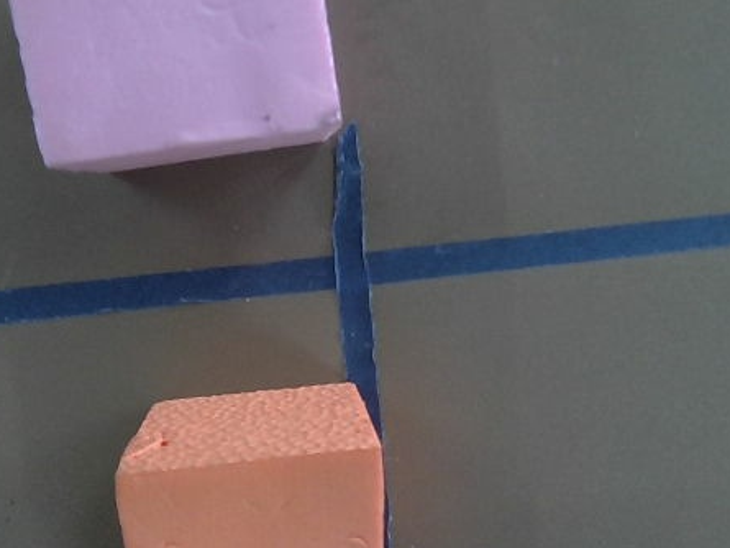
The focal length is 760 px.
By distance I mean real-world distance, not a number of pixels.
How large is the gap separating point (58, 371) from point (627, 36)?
190 mm

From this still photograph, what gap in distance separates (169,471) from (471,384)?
0.330 feet

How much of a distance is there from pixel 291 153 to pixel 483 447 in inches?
4.12

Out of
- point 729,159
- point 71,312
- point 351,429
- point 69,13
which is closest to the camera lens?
point 69,13

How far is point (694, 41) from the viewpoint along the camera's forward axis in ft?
0.75

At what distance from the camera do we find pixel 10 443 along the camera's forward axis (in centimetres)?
21.4

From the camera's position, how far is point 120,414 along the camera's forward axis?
0.713 feet

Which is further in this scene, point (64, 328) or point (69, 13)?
point (64, 328)

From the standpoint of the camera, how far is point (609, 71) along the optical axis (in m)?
0.23

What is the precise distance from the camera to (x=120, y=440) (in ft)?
0.71

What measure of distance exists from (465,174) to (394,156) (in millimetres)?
21

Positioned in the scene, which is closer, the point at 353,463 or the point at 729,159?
the point at 353,463

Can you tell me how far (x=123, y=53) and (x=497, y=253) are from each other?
0.12 metres

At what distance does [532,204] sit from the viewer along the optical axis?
0.743 feet

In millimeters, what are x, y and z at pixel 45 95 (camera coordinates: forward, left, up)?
(151, 65, 36)

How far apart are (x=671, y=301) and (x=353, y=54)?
0.393 feet

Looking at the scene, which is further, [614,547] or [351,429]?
[614,547]

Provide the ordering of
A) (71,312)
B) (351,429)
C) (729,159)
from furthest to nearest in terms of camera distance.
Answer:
(729,159), (71,312), (351,429)

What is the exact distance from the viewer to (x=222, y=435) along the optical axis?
183 mm

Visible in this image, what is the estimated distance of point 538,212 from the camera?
227 mm

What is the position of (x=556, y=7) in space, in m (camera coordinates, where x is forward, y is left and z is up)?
(0.221, -0.054, 0.076)

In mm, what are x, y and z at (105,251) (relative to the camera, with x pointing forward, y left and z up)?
(212, 73, 6)

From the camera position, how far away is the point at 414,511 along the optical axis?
232mm
